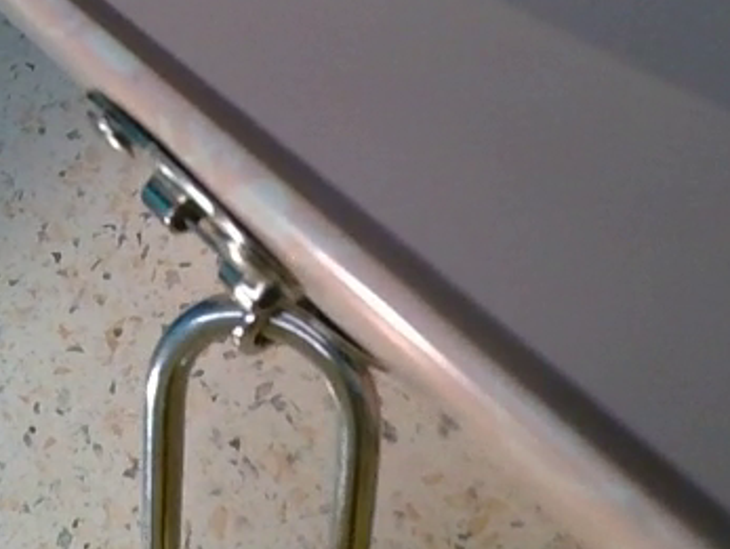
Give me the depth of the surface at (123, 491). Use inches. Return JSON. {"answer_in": 5.4}
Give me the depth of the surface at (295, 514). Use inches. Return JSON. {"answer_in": 5.0}
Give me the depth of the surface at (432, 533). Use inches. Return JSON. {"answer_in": 4.7}
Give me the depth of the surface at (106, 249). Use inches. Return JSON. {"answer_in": 6.1}
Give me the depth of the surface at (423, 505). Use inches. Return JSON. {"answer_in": 4.7}
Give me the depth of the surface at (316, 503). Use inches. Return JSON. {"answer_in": 4.9}
